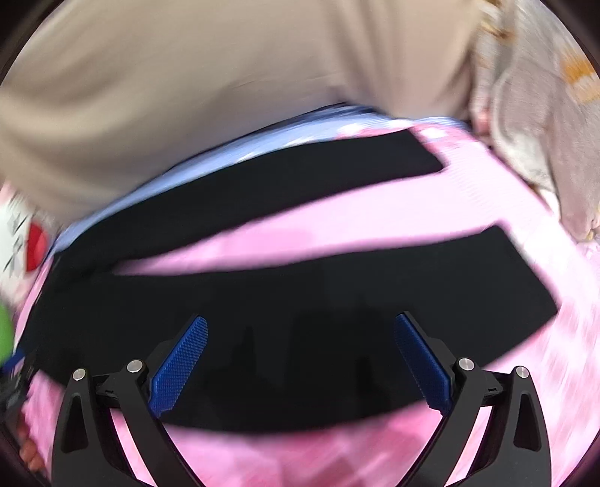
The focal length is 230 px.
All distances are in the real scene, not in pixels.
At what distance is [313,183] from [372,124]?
241mm

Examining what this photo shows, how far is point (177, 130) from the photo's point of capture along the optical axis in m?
0.34

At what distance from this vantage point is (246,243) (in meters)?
0.25

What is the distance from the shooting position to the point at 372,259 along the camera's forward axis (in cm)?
19.0

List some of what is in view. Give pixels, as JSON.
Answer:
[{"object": "pants", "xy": [300, 300]}]

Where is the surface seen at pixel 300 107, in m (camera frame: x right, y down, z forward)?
(0.000, -0.281, 0.392)

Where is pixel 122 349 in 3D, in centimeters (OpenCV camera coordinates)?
(-18.5, 10.3, 17.3)

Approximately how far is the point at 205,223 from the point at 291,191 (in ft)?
0.37

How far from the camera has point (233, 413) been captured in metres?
0.13

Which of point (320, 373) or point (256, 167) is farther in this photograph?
point (256, 167)

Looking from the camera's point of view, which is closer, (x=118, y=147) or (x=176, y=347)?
(x=176, y=347)

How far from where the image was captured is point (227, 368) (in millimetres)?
151

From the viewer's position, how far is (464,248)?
6.88 inches

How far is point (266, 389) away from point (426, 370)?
0.357 ft

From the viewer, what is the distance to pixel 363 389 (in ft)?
0.42

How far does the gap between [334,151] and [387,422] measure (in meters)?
0.33

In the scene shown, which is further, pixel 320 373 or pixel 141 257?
pixel 141 257

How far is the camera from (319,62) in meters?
0.30
